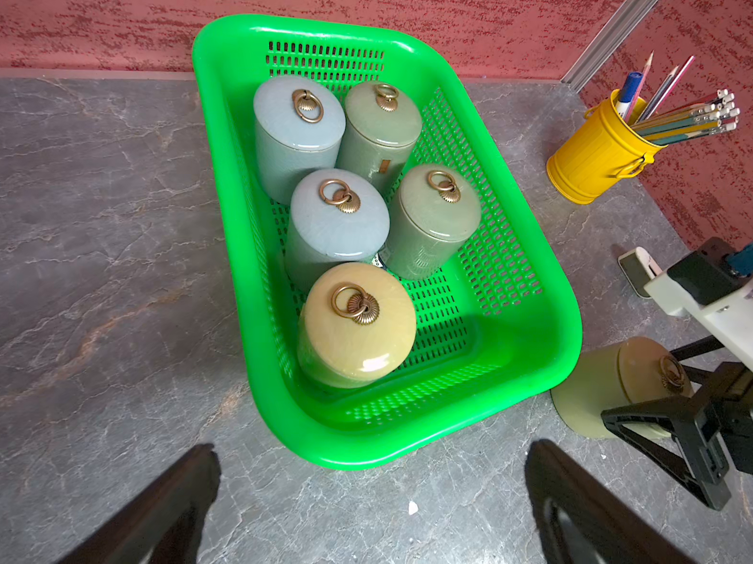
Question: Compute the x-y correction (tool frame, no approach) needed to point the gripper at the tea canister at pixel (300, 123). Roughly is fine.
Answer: 6cm to the left, 7cm up.

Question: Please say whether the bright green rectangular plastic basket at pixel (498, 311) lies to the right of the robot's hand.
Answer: Yes.

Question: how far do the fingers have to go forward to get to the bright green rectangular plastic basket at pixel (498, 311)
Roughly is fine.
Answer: 22cm.

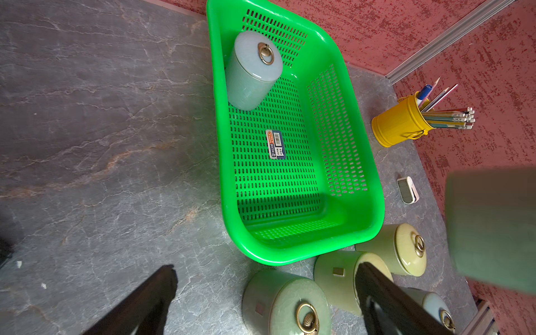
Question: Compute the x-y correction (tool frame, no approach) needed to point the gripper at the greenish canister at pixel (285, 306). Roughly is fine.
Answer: 2cm to the right, 12cm down.

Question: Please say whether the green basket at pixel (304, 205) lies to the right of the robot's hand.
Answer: Yes.

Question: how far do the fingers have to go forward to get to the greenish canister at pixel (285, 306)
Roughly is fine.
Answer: 5cm.

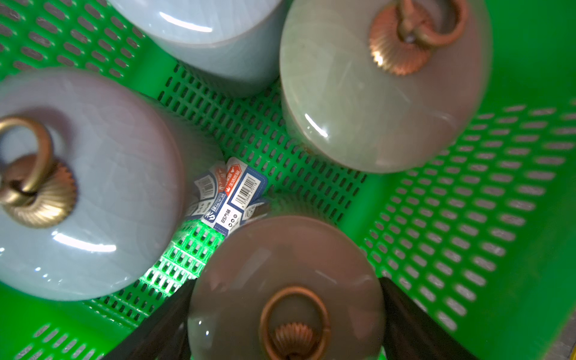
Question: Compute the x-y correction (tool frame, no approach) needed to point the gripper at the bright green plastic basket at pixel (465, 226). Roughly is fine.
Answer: 9cm to the right, 2cm up.

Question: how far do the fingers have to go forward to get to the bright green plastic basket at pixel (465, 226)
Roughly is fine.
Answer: 2cm.

